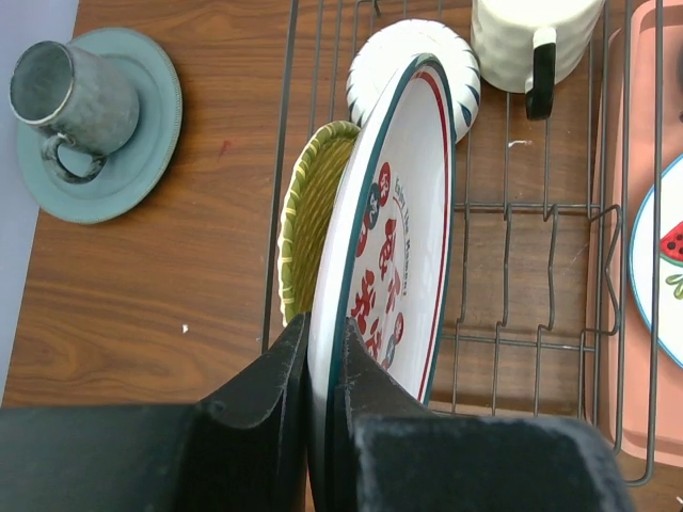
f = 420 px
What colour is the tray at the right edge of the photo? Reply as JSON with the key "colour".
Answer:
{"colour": "pink"}
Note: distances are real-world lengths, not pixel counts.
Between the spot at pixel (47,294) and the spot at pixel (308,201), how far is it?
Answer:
I'd say 40.8 cm.
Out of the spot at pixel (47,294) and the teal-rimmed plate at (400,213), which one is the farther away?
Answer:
It's the spot at pixel (47,294).
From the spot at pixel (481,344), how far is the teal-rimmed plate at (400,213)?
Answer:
Looks like 19.1 cm.
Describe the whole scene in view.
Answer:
A dark gripper is holding a decorated white plate upright over a metal wire rack on a brown wood-look surface. Other dishes sit around it, including mugs, a woven green item and a pink tray with another plate on it. A mug lies on its side on a plate at the left.
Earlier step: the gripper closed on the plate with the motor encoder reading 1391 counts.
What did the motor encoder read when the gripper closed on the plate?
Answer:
The motor encoder read 1391 counts.
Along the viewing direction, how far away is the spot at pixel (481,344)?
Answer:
Maybe 34.7 cm.
